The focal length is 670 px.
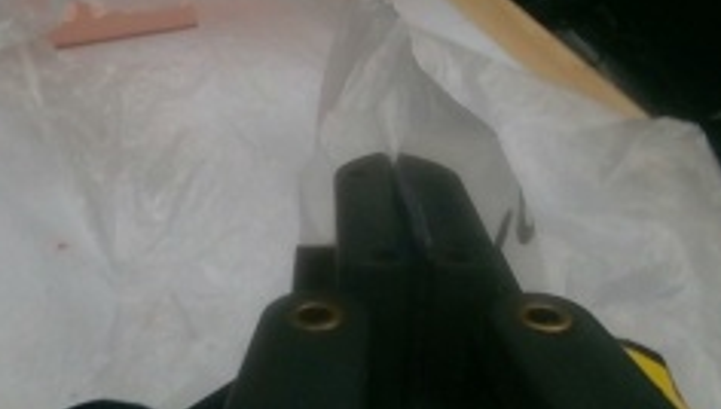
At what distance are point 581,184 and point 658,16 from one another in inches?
68.03

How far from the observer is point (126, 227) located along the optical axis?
261mm

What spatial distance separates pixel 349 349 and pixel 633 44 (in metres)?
2.056

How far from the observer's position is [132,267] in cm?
25.0

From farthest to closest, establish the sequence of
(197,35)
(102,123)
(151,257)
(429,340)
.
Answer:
(197,35) > (102,123) > (151,257) > (429,340)

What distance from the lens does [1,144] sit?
267 mm

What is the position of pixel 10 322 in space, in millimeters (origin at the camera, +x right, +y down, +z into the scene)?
(-119, 40, 221)

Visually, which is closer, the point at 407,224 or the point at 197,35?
the point at 407,224

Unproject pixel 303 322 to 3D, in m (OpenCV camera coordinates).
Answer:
(-0.006, 0.012, 0.070)

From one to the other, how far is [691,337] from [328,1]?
272 millimetres

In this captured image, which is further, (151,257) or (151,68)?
(151,68)

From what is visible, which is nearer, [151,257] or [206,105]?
[151,257]

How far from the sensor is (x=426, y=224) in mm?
88

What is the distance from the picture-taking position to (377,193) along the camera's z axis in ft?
0.328

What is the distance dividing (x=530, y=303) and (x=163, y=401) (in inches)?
7.05

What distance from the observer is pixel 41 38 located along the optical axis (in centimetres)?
30.8

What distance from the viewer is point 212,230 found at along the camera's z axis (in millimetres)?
274

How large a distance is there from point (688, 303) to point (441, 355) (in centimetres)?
25.5

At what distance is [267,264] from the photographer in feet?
0.891

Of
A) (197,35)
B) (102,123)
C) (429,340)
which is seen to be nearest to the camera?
(429,340)

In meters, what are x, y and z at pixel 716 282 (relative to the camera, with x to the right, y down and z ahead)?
(0.159, 0.035, 0.302)

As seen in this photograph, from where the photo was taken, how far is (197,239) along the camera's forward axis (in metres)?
0.269

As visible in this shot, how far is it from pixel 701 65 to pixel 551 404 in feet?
6.120
